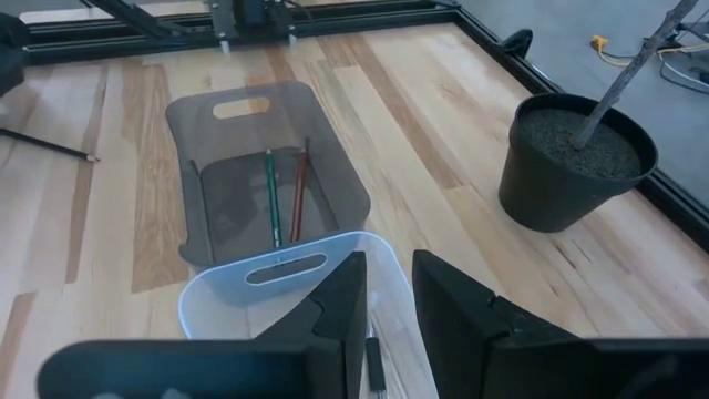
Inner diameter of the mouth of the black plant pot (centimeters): 11.2
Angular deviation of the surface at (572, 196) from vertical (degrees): 14
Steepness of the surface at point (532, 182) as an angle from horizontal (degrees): 78
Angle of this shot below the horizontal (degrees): 50
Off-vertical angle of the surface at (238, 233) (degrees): 88
